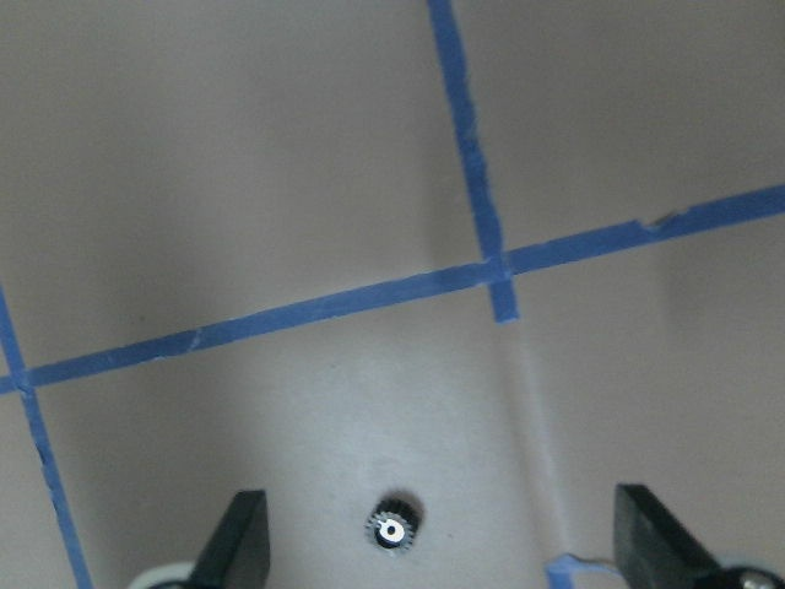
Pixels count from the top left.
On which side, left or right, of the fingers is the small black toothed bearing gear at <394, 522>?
It's left for the small black toothed bearing gear at <394, 522>.

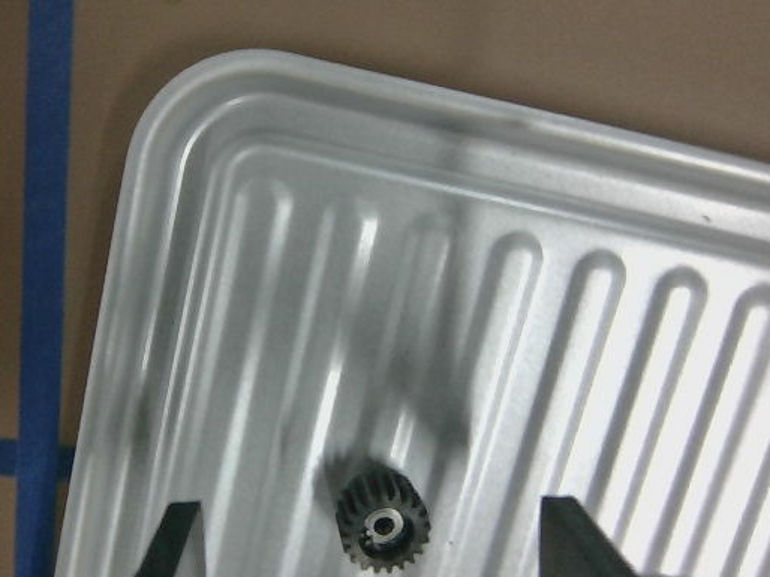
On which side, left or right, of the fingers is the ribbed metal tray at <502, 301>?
It's right for the ribbed metal tray at <502, 301>.

